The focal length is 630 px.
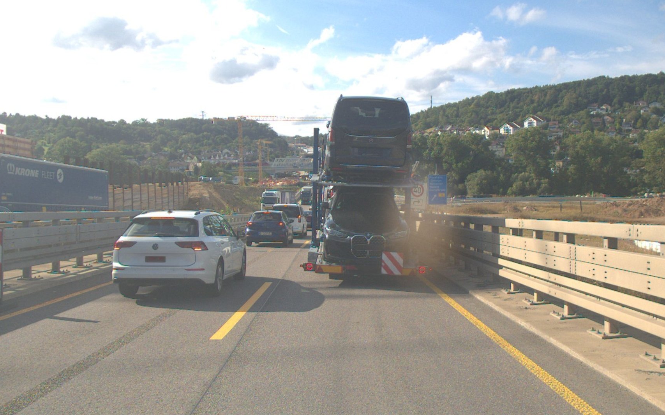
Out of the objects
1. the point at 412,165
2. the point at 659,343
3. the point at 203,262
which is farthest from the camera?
the point at 412,165

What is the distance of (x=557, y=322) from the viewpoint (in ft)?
27.5

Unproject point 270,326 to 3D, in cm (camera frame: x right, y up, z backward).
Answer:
(-82, -151, -835)

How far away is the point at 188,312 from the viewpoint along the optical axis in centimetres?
957

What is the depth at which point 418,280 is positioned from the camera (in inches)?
529

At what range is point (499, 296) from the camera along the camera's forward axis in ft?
35.7

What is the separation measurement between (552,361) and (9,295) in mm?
7855

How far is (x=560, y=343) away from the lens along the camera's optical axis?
287 inches

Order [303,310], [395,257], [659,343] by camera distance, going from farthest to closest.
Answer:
[395,257]
[303,310]
[659,343]

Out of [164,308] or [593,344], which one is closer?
[593,344]

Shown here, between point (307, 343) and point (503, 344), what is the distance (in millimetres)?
2317

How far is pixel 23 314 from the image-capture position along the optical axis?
9.24 meters

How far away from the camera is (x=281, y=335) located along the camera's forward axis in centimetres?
770

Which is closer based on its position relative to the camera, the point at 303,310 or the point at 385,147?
the point at 303,310

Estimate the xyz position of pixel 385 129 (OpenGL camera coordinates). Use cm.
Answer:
(110, 153, -1293)

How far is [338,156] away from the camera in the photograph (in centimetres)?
1305

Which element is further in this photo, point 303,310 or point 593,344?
point 303,310

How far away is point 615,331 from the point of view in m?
7.44

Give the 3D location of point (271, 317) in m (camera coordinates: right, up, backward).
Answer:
(-0.87, -1.51, -9.05)

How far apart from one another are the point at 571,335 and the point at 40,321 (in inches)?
275

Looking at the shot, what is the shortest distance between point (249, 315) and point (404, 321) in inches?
87.4

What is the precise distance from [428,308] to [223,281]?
12.3ft

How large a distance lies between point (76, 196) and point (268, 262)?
26.3 meters
